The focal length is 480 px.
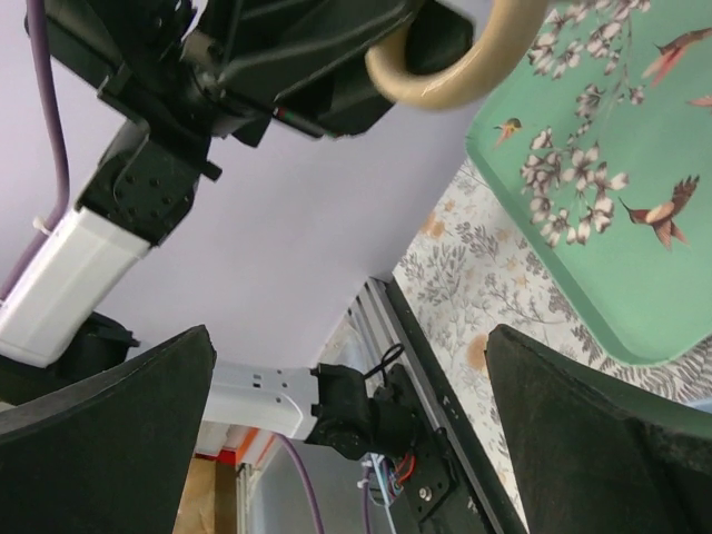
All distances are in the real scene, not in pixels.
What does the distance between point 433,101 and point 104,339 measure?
0.396 meters

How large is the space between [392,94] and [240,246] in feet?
2.092

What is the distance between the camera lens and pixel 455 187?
27.52 inches

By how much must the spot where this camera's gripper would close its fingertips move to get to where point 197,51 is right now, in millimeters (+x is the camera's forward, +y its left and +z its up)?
(35, 59, 103)

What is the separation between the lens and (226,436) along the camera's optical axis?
956 mm

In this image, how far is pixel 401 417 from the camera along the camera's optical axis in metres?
0.565

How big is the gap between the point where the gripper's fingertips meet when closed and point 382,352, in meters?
0.584

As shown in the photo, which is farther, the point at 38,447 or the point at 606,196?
the point at 606,196

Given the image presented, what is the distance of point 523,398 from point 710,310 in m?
0.312

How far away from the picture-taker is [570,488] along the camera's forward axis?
0.092 meters

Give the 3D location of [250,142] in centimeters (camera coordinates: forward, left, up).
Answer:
(32.1, 7.0, 8.3)

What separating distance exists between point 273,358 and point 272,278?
17.6 centimetres

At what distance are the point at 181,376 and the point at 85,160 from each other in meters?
0.617

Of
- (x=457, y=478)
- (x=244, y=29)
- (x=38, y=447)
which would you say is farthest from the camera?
(x=457, y=478)

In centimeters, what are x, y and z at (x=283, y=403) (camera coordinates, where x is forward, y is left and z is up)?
(48.6, 7.4, -13.9)

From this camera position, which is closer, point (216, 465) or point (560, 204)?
point (560, 204)

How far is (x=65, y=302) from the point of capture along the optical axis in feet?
1.133

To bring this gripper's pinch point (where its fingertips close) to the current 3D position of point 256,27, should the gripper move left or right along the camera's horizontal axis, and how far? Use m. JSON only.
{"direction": "left", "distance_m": 0.035}

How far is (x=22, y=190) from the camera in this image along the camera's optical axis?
634 mm

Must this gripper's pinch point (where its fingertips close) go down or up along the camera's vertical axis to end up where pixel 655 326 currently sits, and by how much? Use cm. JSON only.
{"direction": "down", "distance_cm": 2.7}

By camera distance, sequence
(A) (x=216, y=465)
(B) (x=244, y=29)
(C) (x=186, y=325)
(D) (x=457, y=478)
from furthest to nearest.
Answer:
(A) (x=216, y=465) > (C) (x=186, y=325) > (D) (x=457, y=478) > (B) (x=244, y=29)

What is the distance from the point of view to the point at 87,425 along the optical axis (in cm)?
7.9

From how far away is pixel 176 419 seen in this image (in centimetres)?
11.7

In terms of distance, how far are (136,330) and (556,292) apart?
65.1 centimetres

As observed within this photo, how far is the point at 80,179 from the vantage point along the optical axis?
635 millimetres

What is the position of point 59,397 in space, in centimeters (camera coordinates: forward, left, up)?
(8.6, 5.4, -2.4)

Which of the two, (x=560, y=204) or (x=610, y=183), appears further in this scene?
(x=560, y=204)
